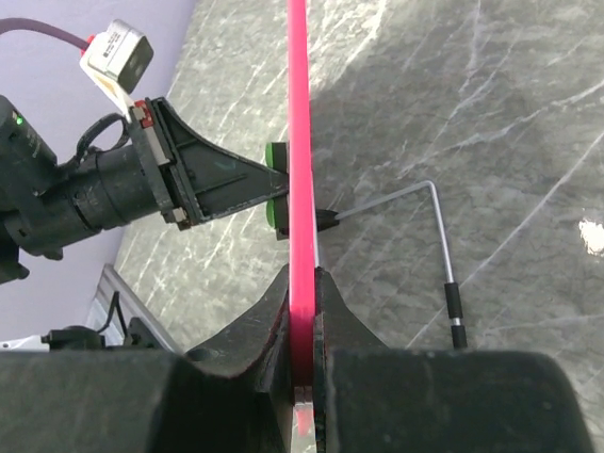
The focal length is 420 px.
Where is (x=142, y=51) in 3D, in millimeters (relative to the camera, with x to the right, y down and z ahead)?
(-118, -129, 312)

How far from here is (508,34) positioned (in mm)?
320

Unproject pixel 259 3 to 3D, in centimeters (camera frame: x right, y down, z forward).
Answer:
(-6.1, -32.1, 60.4)

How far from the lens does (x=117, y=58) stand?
0.301 meters

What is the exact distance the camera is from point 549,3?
30.2cm

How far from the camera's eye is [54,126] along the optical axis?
715mm

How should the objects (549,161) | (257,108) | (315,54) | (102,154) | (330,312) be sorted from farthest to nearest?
(257,108) > (315,54) > (102,154) > (549,161) > (330,312)

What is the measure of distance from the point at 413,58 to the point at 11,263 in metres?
0.375

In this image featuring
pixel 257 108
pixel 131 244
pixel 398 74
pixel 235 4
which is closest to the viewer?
pixel 398 74

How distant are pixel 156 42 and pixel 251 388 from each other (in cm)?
84.4

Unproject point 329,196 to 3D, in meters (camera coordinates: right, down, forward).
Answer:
(0.029, -0.031, 0.431)

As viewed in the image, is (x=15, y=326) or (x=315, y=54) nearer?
(x=315, y=54)

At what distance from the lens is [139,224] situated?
76.6 cm

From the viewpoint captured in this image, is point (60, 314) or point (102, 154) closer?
point (102, 154)

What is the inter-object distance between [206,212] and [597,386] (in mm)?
287

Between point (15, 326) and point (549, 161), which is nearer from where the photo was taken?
point (549, 161)

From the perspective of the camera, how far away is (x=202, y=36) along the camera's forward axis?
719mm

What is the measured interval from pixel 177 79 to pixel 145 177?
512mm

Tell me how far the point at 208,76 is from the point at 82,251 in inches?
16.11

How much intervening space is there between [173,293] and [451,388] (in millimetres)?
637

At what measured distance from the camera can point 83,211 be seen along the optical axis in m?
0.313

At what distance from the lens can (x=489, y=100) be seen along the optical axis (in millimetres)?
322

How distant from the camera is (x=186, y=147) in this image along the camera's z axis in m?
0.321
